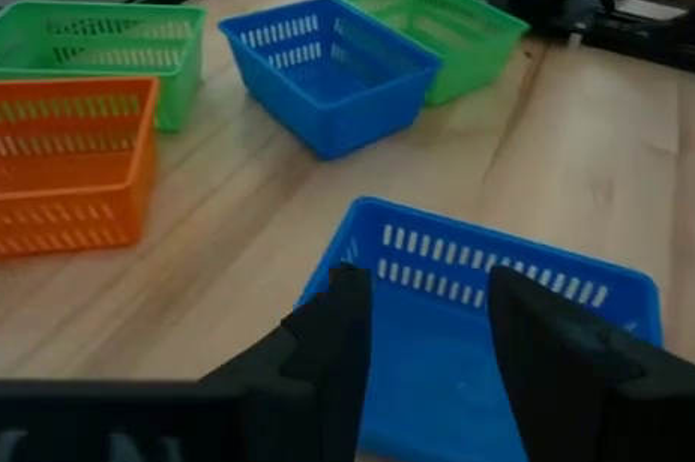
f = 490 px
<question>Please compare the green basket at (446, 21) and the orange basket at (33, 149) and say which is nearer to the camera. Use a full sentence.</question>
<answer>Between the green basket at (446, 21) and the orange basket at (33, 149), the one closer to the camera is the orange basket.</answer>
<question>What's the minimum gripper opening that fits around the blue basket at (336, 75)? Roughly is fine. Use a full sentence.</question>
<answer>The width across the blue basket at (336, 75) works out to 7 inches.</answer>
